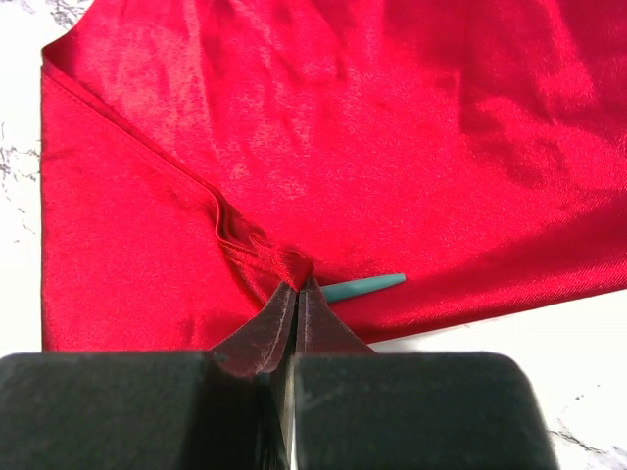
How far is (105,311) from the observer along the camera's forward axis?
20.7cm

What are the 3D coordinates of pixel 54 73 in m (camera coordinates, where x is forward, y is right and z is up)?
(0.258, -0.178, 0.111)

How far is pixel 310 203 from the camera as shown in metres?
0.178

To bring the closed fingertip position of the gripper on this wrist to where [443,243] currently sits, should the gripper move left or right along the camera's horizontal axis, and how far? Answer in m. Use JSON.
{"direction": "right", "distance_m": 0.057}

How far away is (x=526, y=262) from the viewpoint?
0.141 metres

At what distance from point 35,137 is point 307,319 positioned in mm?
266

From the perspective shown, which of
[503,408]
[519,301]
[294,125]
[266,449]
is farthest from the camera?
[294,125]

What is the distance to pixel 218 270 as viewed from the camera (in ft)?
0.604

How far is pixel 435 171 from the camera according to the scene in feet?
0.528

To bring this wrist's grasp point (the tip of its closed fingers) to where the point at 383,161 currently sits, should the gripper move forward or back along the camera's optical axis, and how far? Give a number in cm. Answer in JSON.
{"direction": "forward", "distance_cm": 2.1}

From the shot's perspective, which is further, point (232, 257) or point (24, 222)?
point (24, 222)

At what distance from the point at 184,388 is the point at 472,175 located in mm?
148

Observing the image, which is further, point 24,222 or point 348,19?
point 24,222

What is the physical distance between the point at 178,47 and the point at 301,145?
0.358 ft

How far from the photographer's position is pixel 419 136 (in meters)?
0.166

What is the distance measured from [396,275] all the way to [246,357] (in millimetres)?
95

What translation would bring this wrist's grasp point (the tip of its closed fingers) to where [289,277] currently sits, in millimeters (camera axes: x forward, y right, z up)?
(12, -5, 3)

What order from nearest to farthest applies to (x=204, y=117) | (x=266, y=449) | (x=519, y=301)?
1. (x=266, y=449)
2. (x=519, y=301)
3. (x=204, y=117)

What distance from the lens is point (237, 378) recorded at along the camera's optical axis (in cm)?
4.2

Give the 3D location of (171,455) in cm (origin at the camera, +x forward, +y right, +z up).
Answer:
(3.0, -1.2, -1.8)

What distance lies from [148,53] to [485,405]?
0.878 feet

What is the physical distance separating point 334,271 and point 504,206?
0.073m

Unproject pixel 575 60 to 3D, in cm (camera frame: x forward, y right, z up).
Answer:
(15.0, 10.3, 7.0)

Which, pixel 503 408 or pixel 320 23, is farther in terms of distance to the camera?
pixel 320 23

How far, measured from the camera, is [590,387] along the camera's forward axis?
131 millimetres

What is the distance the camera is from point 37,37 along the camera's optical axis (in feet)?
0.926

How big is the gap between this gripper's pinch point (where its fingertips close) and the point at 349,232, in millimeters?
35
